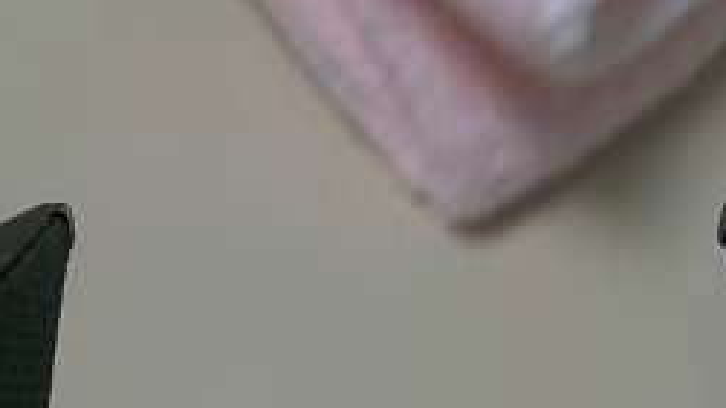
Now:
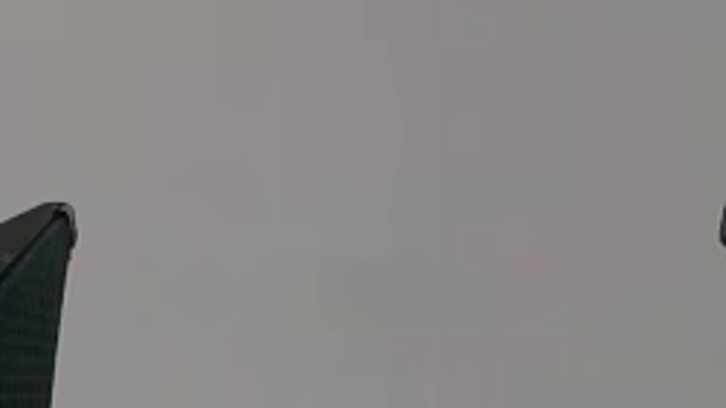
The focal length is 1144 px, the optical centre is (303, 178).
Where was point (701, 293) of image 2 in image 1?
out of view
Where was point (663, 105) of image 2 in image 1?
out of view
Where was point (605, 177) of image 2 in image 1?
out of view
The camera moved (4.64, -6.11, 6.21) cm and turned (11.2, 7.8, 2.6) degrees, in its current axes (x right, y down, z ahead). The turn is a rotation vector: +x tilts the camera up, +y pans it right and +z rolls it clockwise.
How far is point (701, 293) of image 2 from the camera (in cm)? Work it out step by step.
In image 1: out of view, so can't triangulate
Depth ≈ 27.6 cm
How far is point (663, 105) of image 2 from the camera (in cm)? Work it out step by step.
In image 1: out of view, so can't triangulate
Depth ≈ 31.2 cm
